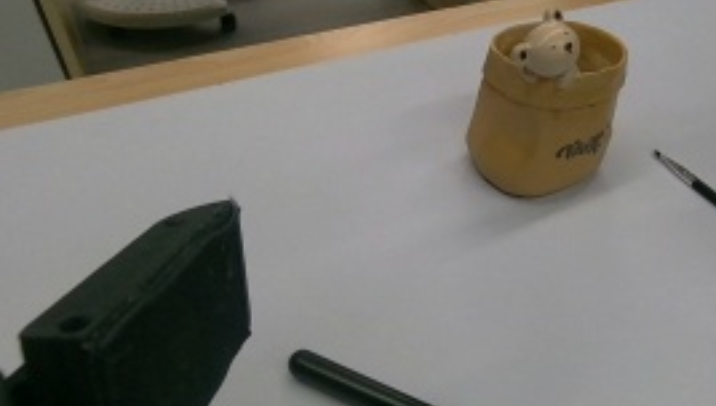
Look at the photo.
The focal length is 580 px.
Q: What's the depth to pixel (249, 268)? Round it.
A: About 12 in
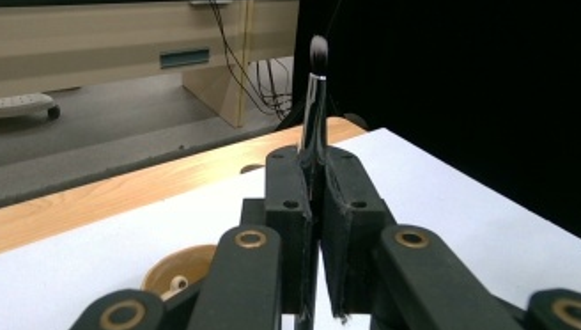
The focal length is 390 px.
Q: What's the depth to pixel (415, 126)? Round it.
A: About 58 in
